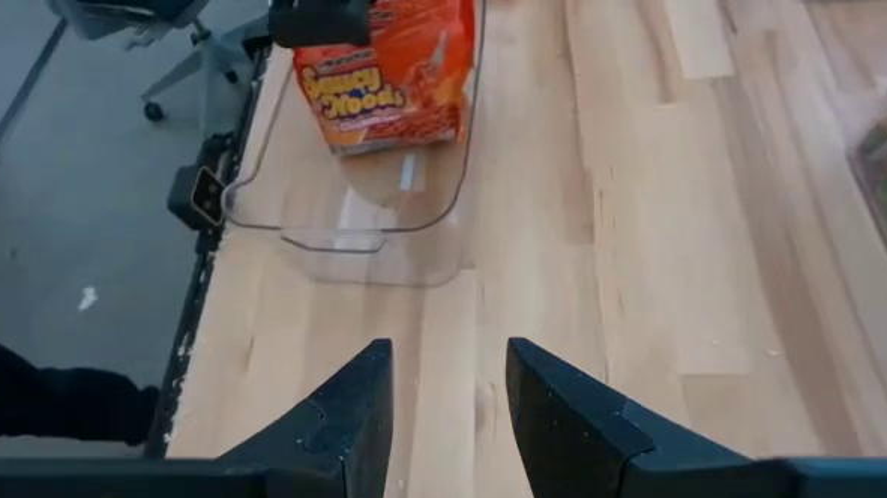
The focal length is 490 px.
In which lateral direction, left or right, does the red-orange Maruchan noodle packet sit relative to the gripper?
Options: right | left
left
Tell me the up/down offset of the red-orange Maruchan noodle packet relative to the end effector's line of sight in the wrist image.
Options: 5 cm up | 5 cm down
5 cm up
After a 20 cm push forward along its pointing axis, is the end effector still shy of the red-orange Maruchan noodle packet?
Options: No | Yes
Yes
